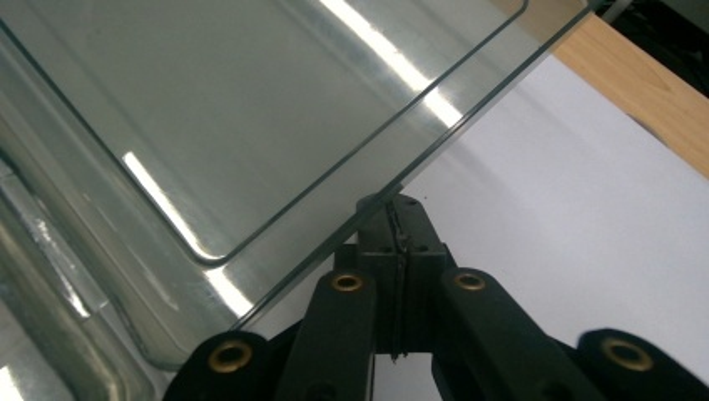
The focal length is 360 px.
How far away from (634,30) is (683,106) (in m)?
1.606

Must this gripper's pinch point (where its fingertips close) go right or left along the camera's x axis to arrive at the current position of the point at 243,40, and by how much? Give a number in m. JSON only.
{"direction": "left", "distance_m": 0.049}

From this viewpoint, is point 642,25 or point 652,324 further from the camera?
point 642,25

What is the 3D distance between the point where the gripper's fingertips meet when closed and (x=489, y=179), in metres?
0.050

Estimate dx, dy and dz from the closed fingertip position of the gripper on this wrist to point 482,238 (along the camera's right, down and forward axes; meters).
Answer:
(0.035, 0.004, 0.011)

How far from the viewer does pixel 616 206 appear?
5.58 inches

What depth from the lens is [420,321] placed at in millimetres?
79

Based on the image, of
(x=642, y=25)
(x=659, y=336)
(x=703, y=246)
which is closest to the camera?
(x=659, y=336)

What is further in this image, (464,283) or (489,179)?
(489,179)

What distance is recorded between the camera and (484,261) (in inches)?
4.72

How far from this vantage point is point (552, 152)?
0.147 meters

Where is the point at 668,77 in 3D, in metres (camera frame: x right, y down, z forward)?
(0.194, -0.076, 0.221)

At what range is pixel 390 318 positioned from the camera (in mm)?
79

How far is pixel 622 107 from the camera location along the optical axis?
200 mm

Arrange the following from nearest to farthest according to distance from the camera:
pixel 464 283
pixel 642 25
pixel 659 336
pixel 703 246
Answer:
pixel 464 283, pixel 659 336, pixel 703 246, pixel 642 25

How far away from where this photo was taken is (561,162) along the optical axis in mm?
146

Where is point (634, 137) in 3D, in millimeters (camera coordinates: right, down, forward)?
(126, -29, 161)

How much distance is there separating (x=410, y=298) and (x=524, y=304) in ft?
0.191

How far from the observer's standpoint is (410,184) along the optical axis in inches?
4.45

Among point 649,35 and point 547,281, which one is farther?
point 649,35

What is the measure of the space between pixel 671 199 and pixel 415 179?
11.7 centimetres

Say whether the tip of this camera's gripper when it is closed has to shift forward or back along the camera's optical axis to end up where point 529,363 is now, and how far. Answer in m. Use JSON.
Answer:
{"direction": "back", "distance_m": 0.061}

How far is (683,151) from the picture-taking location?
19.5cm

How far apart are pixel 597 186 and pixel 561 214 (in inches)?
1.00

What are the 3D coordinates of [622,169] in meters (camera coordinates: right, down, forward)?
(0.113, -0.013, 0.151)

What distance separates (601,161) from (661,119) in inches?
3.64

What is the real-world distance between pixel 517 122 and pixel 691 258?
83 mm
